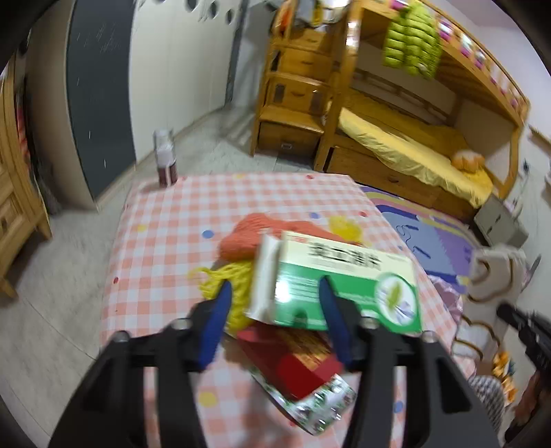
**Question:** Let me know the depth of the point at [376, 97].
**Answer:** 77.6 inches

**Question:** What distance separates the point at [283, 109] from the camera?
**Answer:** 53.2 inches

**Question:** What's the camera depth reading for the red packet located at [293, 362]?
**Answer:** 5.5 inches

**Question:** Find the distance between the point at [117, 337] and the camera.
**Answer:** 2.3 inches

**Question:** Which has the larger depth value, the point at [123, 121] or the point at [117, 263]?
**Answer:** The point at [123, 121]

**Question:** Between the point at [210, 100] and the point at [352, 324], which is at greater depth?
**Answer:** The point at [210, 100]

